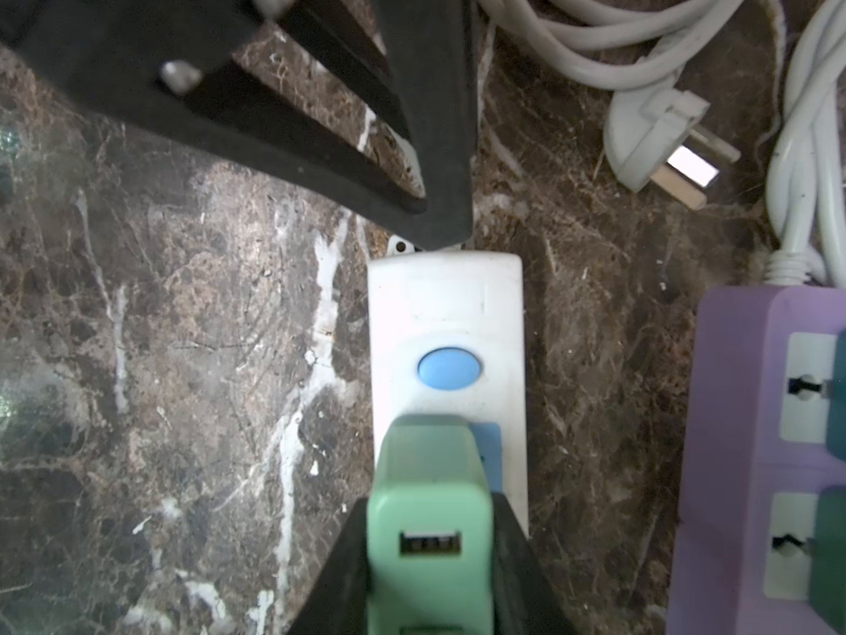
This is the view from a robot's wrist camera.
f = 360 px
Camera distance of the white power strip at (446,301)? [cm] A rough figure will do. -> Somewhere near 12 cm.
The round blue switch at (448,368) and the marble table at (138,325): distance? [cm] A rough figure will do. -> It comes to 13 cm.
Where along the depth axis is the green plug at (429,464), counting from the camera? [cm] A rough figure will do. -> 8 cm from the camera.
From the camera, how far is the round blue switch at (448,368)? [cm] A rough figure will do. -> About 11 cm from the camera.
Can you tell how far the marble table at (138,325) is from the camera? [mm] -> 143 mm.
